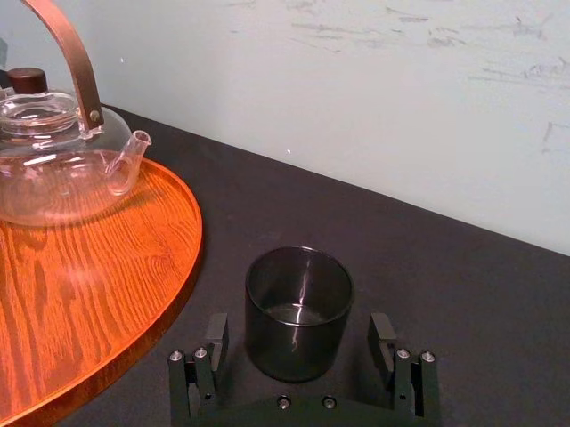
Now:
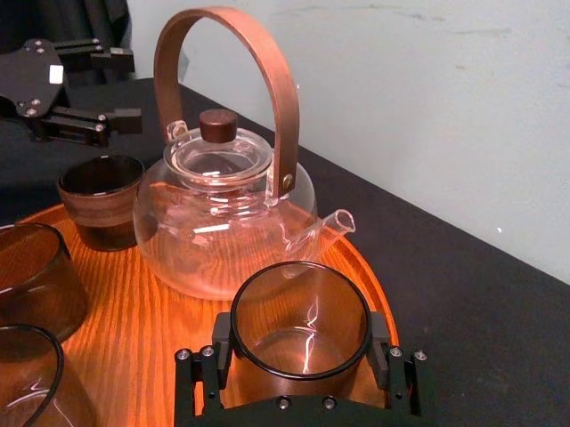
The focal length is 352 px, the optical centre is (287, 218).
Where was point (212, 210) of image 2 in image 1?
[36, 145]
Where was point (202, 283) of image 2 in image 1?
[41, 211]
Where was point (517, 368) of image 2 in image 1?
[288, 226]
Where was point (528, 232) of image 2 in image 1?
[304, 148]
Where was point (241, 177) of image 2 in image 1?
[58, 118]
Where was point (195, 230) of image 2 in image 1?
[25, 163]
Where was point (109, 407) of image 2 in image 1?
out of view
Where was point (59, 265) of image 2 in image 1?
out of view
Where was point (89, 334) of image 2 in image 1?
out of view
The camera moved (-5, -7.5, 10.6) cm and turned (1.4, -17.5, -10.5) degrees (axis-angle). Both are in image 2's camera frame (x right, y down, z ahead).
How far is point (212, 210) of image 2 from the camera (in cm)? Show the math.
Match in image 1: (36, 145)
Lens distortion: small
With the camera's turn undone = (36, 145) rotated by (-1.4, 17.5, 10.5) degrees = (186, 134)
Disparity in y = 134 - 210 = -76 px
Pixels from centre = 134 - 218 = -84 px
Depth = (focal length * move down - pixels from centre * move ahead) / disparity = (352 * (-7.5) - (-84) * 10.6) / (-76) = (-2640 - (-890.4)) / (-76) = -1749.6 / (-76) = 23.0 cm
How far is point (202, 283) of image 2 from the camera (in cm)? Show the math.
Match in image 1: (41, 211)
Lens distortion: small
With the camera's turn undone = (41, 211) rotated by (-1.4, 17.5, 10.5) degrees = (180, 191)
Disparity in y = 191 - 283 = -92 px
Pixels from centre = 191 - 218 = -27 px
Depth = (focal length * move down - pixels from centre * move ahead) / disparity = (352 * (-7.5) - (-27) * 10.6) / (-92) = (-2640 - (-286.2)) / (-92) = -2353.8 / (-92) = 25.6 cm
